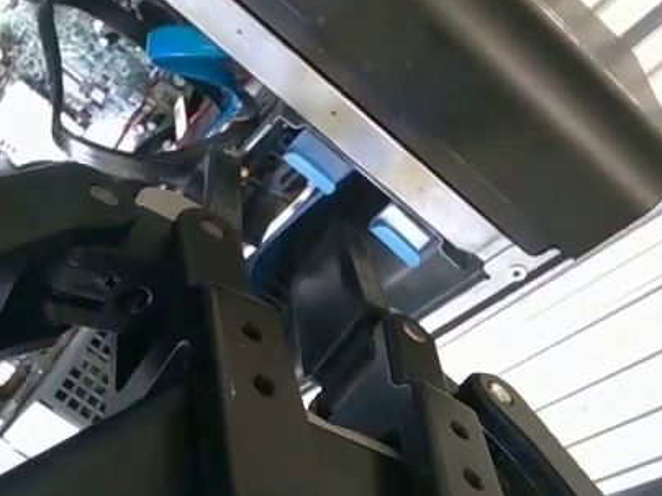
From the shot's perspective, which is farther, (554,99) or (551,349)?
(551,349)

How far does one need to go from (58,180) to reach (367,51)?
0.073m

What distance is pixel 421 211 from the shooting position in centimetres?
16.4

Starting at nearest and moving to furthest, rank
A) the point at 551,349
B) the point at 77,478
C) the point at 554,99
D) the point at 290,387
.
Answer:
the point at 77,478 < the point at 290,387 < the point at 554,99 < the point at 551,349

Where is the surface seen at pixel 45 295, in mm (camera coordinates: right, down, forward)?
(-48, 8, 104)

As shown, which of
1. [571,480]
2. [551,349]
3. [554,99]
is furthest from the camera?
[551,349]

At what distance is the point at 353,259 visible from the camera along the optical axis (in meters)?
0.144

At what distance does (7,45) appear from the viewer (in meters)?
0.322

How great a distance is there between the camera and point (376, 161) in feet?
0.517

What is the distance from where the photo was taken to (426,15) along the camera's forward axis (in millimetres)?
138

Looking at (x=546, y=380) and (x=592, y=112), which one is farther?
(x=546, y=380)

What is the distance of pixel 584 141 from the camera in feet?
0.490

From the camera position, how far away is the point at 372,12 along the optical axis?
0.452ft

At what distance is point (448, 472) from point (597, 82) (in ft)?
0.320

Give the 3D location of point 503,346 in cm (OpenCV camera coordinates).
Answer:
(10.4, 6.0, 41.0)

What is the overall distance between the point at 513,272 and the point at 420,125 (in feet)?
0.155

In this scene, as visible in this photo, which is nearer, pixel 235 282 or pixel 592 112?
pixel 235 282

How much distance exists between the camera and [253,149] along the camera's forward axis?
0.598ft

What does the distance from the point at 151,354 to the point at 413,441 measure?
0.044 meters

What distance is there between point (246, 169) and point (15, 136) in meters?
0.228

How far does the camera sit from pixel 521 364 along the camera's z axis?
0.416 meters

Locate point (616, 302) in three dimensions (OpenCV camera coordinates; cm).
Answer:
(15.5, 2.9, 37.3)

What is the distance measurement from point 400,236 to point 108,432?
0.388ft
